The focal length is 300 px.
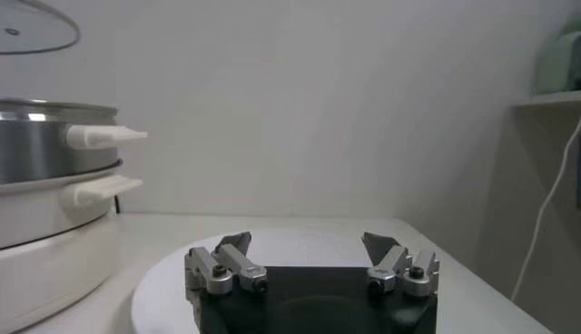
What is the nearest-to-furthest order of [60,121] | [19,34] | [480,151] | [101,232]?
[60,121]
[101,232]
[19,34]
[480,151]

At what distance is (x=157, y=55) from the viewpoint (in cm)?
61.1

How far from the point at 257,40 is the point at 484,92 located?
53.4cm

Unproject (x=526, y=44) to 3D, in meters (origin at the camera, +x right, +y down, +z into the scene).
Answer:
(0.535, -0.285, 0.676)

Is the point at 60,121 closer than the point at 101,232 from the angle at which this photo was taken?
Yes

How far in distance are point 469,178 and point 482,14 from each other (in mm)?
373

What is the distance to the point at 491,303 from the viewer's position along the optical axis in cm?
36.8

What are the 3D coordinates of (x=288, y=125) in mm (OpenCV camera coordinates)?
(-13, -94, 659)

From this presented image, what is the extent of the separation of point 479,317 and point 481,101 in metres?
0.533

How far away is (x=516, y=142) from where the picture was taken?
724mm

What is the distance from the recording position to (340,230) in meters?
0.600

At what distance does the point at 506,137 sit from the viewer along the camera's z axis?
0.719m

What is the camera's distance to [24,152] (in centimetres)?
26.3

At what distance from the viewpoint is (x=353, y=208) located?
0.708 metres

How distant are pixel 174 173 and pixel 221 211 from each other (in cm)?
13.4

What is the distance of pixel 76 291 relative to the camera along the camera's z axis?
12.76 inches

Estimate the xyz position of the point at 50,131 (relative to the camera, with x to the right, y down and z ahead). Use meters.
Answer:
(-0.232, -0.035, 0.280)

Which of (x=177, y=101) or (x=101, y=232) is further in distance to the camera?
(x=177, y=101)

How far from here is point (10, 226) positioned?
267mm

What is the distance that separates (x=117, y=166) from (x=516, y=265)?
3.149 feet

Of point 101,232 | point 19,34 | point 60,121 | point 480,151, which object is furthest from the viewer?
point 480,151

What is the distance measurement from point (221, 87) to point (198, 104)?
63 millimetres

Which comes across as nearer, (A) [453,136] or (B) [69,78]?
(B) [69,78]
